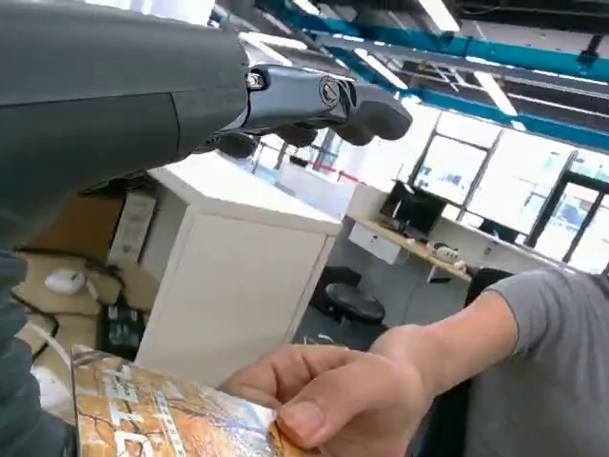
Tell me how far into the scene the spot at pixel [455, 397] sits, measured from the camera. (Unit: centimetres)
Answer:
60 centimetres
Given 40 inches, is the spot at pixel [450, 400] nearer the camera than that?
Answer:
yep
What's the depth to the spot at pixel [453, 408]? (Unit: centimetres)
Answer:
60 centimetres
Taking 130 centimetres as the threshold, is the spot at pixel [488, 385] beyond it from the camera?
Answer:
nope
